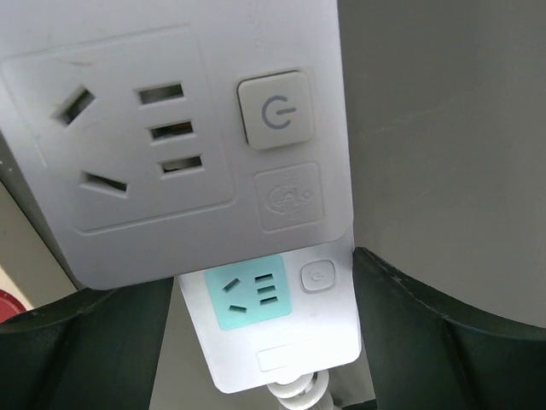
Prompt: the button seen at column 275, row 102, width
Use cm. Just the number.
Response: 1.6

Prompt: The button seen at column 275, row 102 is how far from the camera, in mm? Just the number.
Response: 78

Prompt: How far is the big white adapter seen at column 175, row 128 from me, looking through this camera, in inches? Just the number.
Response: 3.1

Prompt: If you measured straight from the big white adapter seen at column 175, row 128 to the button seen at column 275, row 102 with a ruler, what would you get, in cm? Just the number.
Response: 2.5

